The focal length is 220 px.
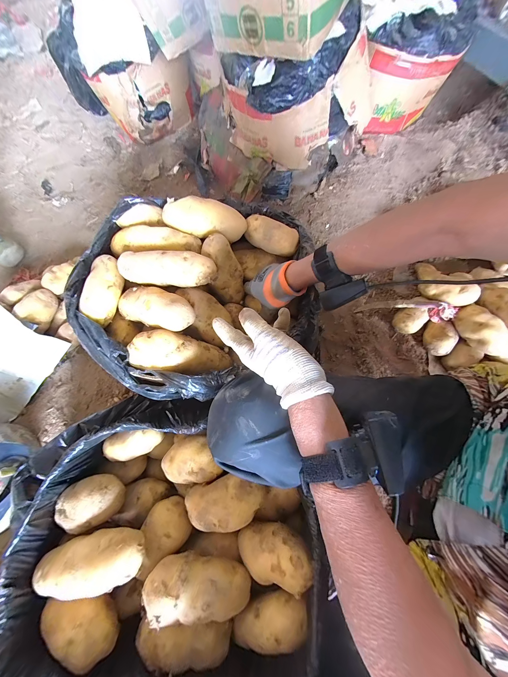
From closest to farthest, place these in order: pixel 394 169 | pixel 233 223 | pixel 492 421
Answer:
pixel 492 421 → pixel 233 223 → pixel 394 169

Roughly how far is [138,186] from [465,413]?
1.265 metres

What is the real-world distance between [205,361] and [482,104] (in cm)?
146.9

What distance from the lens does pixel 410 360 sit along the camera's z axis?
63.4 cm

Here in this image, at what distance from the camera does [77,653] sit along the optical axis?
0.987 ft

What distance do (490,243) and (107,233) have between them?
578 mm

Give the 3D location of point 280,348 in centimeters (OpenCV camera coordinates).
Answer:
(2.7, 1.1, 22.6)

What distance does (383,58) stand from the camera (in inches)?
27.18

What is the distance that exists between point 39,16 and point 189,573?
301.5 centimetres

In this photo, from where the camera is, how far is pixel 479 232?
21.9 centimetres

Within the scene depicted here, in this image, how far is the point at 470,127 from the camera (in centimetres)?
85.4

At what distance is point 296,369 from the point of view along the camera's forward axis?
0.218 m

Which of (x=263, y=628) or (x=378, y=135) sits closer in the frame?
(x=263, y=628)

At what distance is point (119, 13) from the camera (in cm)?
84.1

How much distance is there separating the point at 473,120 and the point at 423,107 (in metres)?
0.222

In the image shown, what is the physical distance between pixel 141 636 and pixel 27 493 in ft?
0.951

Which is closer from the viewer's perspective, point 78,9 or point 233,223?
point 233,223

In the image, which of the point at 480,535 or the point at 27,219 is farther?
the point at 27,219

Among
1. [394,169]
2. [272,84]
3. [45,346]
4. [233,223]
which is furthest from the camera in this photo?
[394,169]

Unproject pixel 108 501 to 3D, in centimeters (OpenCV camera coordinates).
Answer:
(-24.1, 26.9, 36.8)

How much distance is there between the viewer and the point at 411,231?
10.05 inches

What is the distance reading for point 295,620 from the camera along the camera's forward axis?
0.295 m

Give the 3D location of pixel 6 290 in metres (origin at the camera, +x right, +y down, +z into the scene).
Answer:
(-0.691, -0.134, 0.623)
